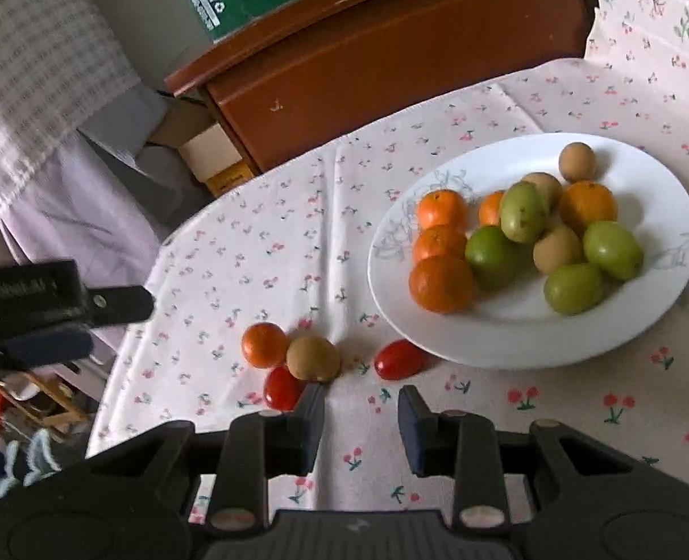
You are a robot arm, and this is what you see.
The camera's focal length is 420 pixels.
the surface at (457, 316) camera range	209 mm
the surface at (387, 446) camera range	186 mm
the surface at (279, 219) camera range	396 mm
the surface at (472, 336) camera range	193 mm
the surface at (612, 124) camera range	273 mm
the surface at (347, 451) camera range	194 mm
